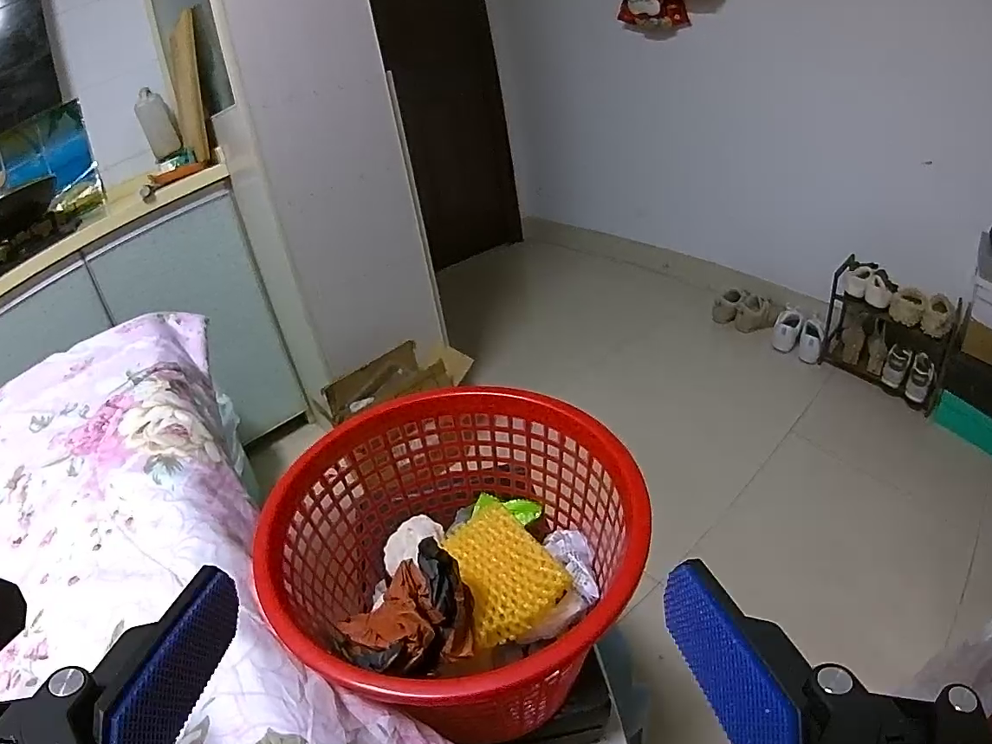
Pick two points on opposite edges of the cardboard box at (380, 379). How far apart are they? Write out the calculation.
Physical size ≈ 33.3 cm
Edge pixels: (324, 398), (462, 352)
Apparent size = √((462 - 324)² + (398 - 352)²) = 145 px
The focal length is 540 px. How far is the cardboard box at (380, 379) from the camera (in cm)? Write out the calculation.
Depth = focal length × physical size / apparent size = 540 × 33.3 / 145 = 124.0 cm
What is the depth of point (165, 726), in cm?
7.0
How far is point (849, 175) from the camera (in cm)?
112.7
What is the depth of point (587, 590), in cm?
30.1
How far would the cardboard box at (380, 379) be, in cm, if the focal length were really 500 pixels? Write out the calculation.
Depth = focal length × physical size / apparent size = 500 × 33.3 / 145 = 114.8 cm
